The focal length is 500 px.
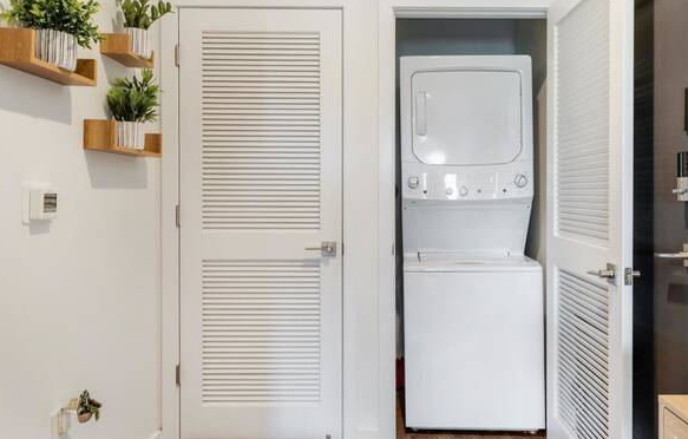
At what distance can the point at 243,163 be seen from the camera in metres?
2.37

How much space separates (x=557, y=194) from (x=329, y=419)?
4.82 feet

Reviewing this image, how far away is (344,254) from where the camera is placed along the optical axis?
2356 mm

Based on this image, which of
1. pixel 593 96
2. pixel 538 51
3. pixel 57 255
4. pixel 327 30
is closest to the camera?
pixel 57 255

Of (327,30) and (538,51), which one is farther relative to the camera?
(538,51)

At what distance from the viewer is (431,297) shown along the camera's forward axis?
2.47m

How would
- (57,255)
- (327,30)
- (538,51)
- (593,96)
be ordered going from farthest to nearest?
(538,51) > (327,30) > (593,96) > (57,255)

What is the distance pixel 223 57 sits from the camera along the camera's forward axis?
2.35 metres

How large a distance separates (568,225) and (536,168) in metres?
0.73

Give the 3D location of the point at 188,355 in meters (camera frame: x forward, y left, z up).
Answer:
(2.40, 0.73, -0.64)

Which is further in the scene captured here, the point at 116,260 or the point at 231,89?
the point at 231,89

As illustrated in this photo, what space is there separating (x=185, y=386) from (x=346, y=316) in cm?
82

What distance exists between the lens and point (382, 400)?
2365 mm

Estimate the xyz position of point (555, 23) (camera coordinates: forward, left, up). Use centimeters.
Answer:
(220, -94, 87)

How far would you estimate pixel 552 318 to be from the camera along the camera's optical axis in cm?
225

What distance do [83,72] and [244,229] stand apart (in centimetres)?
103

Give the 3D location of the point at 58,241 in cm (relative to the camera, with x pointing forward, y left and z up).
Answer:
(157, 87, -7)

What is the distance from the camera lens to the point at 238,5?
2.31m

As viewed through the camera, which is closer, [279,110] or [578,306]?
[578,306]

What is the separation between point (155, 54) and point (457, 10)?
1403 millimetres

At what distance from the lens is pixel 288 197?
237cm

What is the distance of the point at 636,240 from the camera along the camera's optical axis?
190 cm

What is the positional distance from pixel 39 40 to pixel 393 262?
162 centimetres
